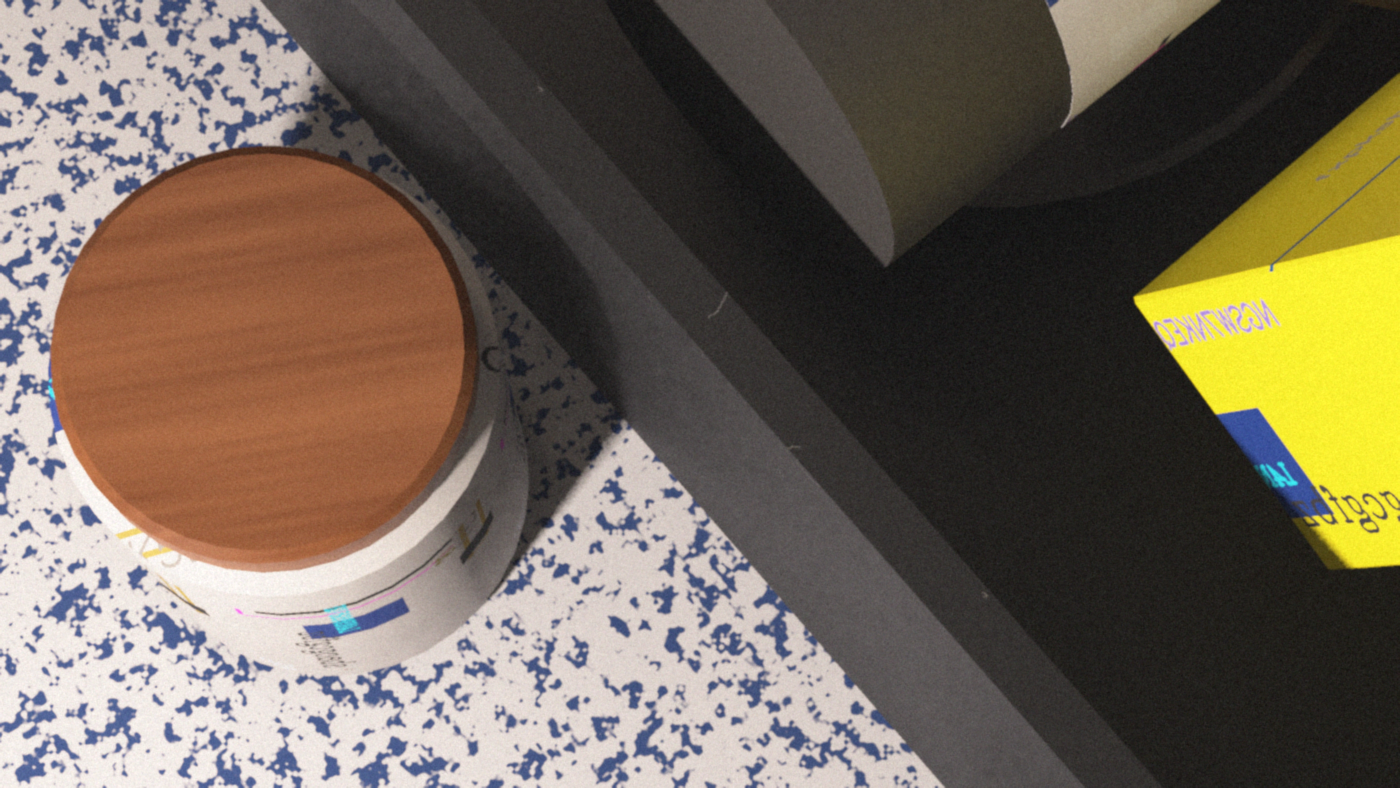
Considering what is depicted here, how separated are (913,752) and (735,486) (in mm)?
93

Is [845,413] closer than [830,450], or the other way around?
[830,450]

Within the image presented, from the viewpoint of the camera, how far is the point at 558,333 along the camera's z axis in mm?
855

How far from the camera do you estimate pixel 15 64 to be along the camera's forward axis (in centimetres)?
87.9

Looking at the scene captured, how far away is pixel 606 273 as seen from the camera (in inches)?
28.59

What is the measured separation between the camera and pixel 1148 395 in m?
0.863

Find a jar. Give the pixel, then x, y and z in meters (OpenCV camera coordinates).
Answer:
[292,408], at (-0.070, 0.003, 0.719)

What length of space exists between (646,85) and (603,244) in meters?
0.176

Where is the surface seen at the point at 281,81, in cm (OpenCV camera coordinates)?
(-8.8, -6.6, 87.9)

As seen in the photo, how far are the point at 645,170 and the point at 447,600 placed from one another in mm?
113

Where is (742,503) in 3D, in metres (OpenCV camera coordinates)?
(0.008, 0.021, 0.797)

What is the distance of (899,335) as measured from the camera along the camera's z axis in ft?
2.838

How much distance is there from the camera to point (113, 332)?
721 mm

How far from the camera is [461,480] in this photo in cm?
73.5

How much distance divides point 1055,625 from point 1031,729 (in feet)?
0.558

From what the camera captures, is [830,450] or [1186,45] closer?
[830,450]

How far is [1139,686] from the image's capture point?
0.852 metres

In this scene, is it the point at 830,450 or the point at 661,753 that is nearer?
the point at 830,450
